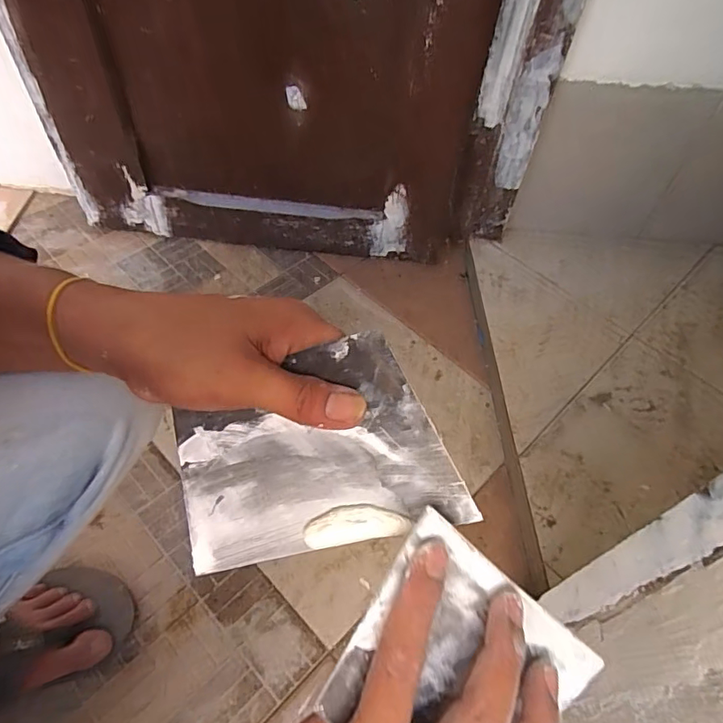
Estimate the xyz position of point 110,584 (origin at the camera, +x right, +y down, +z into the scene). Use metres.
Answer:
(-0.266, 0.236, 0.548)

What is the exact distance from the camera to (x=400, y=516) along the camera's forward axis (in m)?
0.25

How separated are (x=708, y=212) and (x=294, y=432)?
935 mm

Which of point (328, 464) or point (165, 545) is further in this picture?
point (165, 545)

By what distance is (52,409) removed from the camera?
292 mm

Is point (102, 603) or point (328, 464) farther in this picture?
point (102, 603)

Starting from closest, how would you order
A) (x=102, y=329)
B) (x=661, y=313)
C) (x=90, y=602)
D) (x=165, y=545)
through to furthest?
(x=102, y=329), (x=90, y=602), (x=165, y=545), (x=661, y=313)

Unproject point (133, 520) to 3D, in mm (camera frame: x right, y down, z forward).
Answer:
(-269, 188, 611)

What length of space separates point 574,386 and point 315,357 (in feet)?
1.90

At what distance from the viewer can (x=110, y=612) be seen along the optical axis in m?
0.53

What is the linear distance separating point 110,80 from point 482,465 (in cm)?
71.5

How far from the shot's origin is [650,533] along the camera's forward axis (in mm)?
318

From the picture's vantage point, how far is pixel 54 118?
73.7 centimetres

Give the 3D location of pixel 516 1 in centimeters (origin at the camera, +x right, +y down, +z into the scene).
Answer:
(18.5, -43.0, 61.9)

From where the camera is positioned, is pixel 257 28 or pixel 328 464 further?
pixel 257 28

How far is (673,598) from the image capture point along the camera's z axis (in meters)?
0.29

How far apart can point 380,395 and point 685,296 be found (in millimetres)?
816

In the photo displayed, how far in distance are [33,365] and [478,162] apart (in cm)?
69.8

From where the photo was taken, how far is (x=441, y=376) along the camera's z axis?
2.506 ft

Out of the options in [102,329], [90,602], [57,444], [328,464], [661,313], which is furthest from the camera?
[661,313]

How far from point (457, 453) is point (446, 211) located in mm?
378

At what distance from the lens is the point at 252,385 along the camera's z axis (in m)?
0.23

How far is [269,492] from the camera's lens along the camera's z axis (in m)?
0.26
